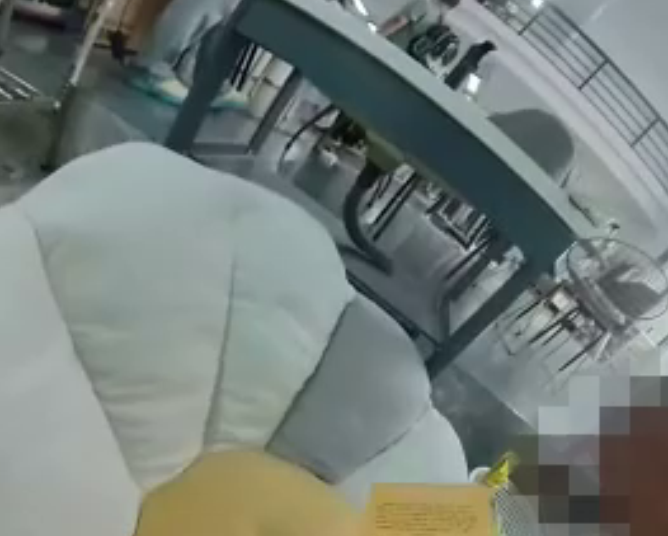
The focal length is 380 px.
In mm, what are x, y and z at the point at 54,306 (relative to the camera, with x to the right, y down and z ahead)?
(-258, 21, 324)

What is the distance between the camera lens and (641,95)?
4671 mm

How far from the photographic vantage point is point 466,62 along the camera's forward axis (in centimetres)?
84.1

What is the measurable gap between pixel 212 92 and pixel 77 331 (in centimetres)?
51.2

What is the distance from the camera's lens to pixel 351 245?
93.2 cm

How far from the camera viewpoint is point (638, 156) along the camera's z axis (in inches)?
193.20

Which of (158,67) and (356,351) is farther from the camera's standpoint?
(158,67)

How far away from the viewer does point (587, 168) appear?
523.4 centimetres

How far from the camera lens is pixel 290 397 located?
0.568m

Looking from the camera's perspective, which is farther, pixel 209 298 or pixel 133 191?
pixel 209 298

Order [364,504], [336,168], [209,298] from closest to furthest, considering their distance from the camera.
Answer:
1. [209,298]
2. [364,504]
3. [336,168]

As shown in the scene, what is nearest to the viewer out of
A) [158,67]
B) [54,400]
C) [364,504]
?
[54,400]

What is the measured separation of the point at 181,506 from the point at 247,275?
303mm

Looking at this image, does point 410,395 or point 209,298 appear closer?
point 209,298

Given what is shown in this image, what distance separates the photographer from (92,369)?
35.1 centimetres

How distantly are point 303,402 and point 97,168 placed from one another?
41.9 cm

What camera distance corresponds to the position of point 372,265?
898 mm

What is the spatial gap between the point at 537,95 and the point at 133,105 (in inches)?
221.99

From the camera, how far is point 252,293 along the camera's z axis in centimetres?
50.7

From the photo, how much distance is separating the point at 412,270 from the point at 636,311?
1.800 meters

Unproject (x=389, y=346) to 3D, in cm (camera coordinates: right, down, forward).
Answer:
(9.4, 13.1, 63.8)

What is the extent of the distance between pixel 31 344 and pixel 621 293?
265.8 cm

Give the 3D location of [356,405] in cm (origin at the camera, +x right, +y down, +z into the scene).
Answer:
(3.4, 21.7, 58.6)
